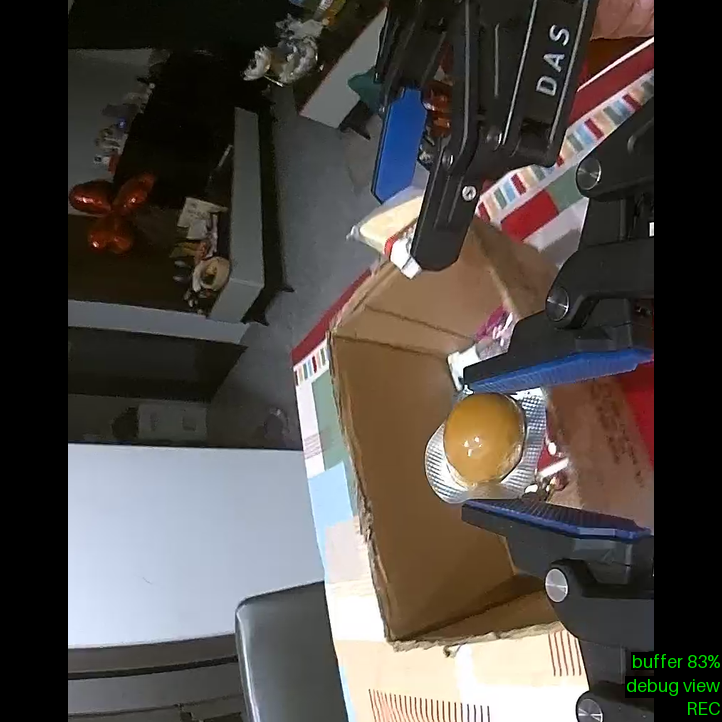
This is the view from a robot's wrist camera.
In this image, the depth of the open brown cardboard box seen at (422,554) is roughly 10.6 inches.
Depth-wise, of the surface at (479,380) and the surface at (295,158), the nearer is the surface at (479,380).
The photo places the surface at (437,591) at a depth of 10.3 inches.
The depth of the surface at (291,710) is 19.4 inches.
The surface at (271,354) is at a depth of 100.8 inches.
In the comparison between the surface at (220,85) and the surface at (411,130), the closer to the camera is the surface at (411,130).
